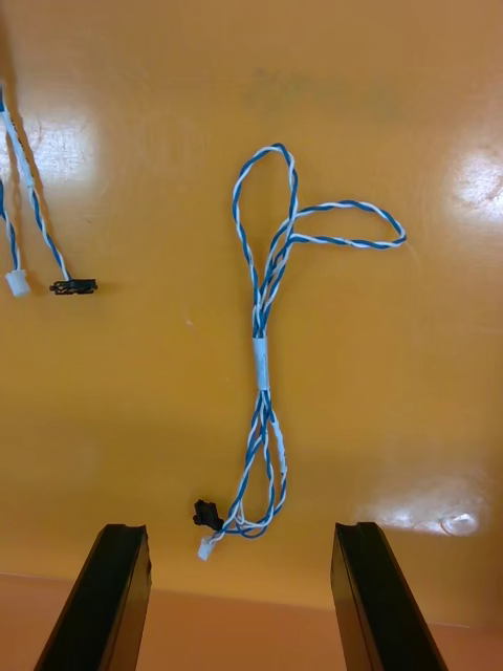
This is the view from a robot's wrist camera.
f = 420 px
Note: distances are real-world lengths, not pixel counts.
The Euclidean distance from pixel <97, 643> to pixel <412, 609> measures 0.057m.
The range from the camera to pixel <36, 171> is 0.139m.
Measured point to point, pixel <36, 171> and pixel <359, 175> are 0.109m apart.
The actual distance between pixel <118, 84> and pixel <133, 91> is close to 0.005m.
